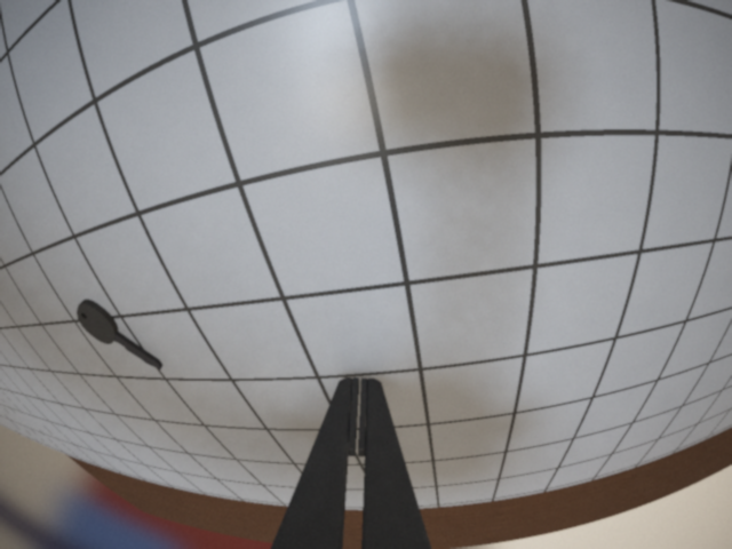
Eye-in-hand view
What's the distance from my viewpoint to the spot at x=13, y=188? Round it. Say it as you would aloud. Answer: four inches
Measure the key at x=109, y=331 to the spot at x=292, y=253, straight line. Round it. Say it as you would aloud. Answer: four inches
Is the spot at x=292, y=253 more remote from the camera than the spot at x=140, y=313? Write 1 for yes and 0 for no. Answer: 0
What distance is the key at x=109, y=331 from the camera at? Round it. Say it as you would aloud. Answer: five inches
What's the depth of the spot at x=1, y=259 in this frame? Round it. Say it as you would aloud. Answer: five inches
